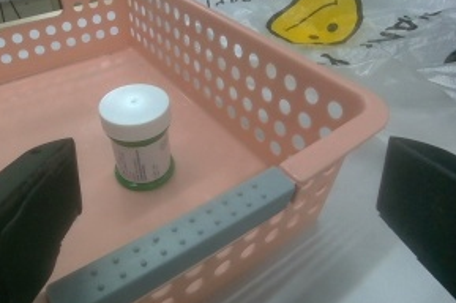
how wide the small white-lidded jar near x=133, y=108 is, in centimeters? about 3.2 cm
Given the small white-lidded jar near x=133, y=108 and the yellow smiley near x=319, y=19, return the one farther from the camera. the yellow smiley
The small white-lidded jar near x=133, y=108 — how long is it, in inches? about 2.6 in
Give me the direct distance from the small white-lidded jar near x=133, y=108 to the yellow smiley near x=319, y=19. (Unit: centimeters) about 27.2 cm
